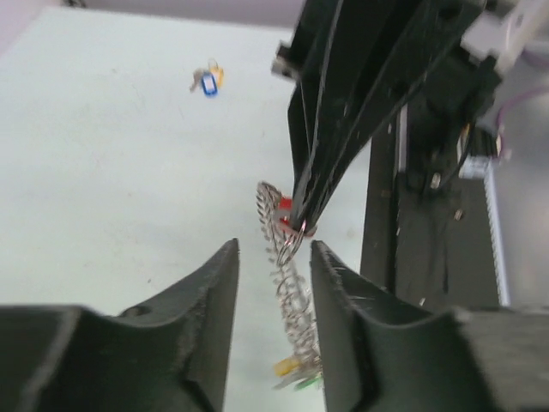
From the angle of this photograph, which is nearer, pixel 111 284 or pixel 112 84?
pixel 111 284

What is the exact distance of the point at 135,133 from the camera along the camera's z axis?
1.735ft

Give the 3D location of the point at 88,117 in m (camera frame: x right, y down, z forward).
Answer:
(-0.313, -0.151, 0.551)

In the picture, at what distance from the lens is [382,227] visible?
17.25 inches

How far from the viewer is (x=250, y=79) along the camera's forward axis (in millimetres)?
584

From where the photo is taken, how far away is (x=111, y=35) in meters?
0.66

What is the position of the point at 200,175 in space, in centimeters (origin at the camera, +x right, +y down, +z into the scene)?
(-11.1, -4.8, 48.4)

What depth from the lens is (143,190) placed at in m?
0.47

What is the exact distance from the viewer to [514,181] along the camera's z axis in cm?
46.3

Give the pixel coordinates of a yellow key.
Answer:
[287,367]

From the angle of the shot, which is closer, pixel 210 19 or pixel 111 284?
pixel 111 284

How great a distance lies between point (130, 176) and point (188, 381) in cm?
47.1

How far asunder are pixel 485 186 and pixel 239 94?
399mm

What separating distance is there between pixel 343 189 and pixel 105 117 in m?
0.41

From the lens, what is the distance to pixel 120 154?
50.8 centimetres

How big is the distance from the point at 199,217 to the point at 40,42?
21.18 inches

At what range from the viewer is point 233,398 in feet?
1.12

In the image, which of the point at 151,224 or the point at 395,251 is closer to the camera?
the point at 395,251
